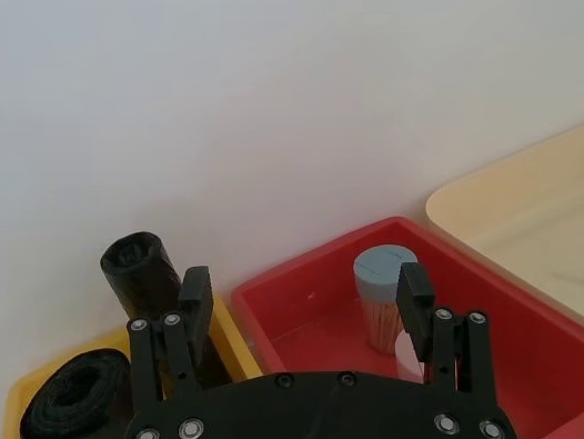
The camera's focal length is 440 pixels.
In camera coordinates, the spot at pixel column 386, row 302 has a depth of 33.8 centimetres.
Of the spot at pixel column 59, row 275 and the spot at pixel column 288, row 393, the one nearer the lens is the spot at pixel column 288, row 393.
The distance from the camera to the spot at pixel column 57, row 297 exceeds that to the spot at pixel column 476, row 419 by 25.4 centimetres.
